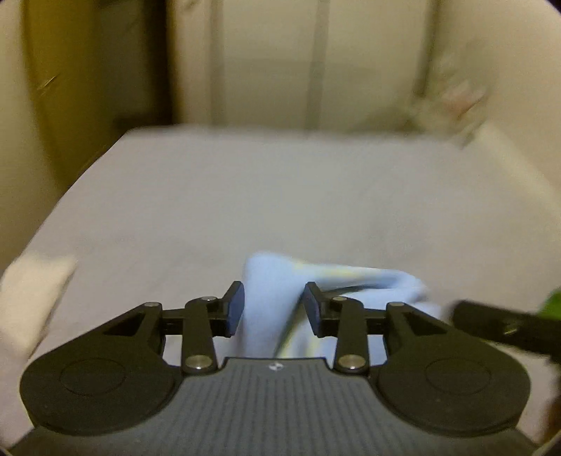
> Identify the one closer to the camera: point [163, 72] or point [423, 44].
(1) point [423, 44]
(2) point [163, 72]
1
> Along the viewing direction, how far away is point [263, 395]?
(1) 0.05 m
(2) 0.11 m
1
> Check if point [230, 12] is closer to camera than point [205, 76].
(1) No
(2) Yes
2
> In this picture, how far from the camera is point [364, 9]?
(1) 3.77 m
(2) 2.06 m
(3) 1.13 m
3
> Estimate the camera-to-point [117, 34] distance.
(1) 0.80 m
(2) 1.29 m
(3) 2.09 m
2
